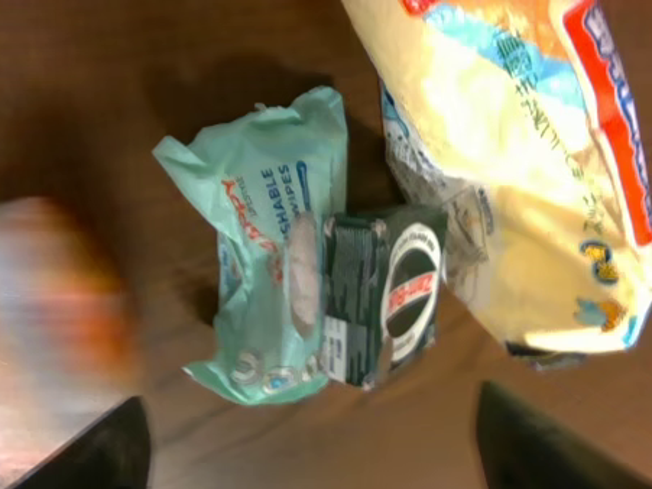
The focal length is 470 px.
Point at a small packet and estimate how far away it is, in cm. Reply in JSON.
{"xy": [383, 246], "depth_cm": 16.6}
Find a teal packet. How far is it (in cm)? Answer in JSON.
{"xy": [258, 172], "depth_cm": 16.3}
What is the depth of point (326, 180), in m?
0.174
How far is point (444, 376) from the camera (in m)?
0.257
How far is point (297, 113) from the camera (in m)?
0.167
